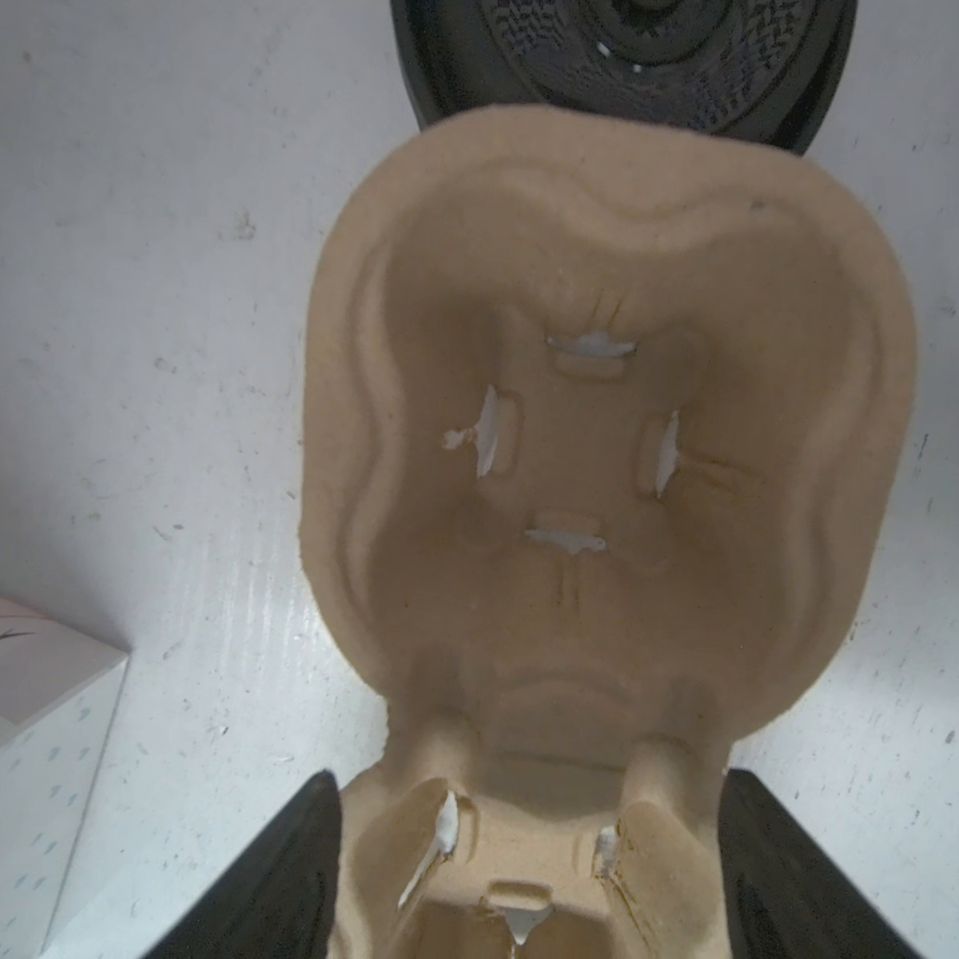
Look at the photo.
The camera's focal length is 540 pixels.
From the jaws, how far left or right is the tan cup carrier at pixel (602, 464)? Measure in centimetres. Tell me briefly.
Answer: That's 2.2 cm right.
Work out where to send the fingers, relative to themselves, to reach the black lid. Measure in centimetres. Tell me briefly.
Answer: Go 1.9 cm right, 11.0 cm up and 5.4 cm forward.
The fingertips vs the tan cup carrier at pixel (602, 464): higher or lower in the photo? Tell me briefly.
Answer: The fingertips are lower in the photo.
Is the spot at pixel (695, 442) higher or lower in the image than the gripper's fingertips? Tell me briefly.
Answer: In the image, the spot at pixel (695, 442) appears higher than the gripper's fingertips.
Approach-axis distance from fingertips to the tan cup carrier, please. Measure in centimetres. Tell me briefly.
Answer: 5.4 cm ahead.
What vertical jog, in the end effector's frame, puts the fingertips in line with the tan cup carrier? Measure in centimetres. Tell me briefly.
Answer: You need 3.7 cm up.
